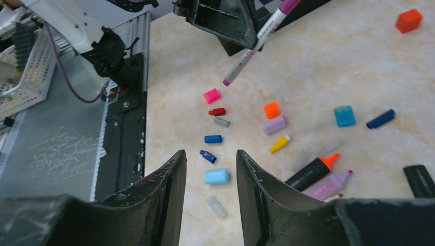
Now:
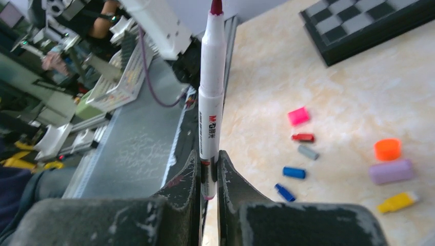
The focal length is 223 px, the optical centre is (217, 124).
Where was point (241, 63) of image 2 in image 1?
[159, 56]
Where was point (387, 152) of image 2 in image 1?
[271, 112]
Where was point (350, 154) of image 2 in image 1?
[250, 118]
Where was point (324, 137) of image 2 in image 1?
[232, 109]
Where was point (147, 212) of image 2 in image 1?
on the gripper
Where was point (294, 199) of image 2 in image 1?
[215, 158]
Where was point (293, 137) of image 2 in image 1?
[209, 113]
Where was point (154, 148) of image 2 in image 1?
[79, 144]
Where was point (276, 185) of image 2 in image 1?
[200, 152]
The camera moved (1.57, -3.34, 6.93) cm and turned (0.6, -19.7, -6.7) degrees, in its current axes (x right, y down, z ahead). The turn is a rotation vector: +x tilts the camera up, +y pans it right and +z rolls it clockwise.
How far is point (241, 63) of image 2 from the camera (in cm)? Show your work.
Match in image 1: (159, 56)
Lens distortion: small
Corrected for the turn = (159, 56) rotated by (-0.6, 19.7, 6.7) degrees = (245, 58)
Disparity in y = 58 - 63 = -5 px, too small to triangulate
Estimated depth ≈ 57.0 cm
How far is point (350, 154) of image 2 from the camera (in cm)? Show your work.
Match in image 1: (250, 118)
Lens distortion: small
Corrected for the turn = (250, 118) rotated by (-0.6, 19.7, 6.7) degrees = (336, 129)
Disparity in y = 129 - 154 = -25 px
Pixels from centre = 129 - 124 = 5 px
Depth = (focal length × move down - pixels from centre × move ahead) / disparity = (223 × (-3.34) - 5 × 6.93) / (-25) = (-744.82 - 34.65) / (-25) = -779.47 / (-25) = 31.2 cm
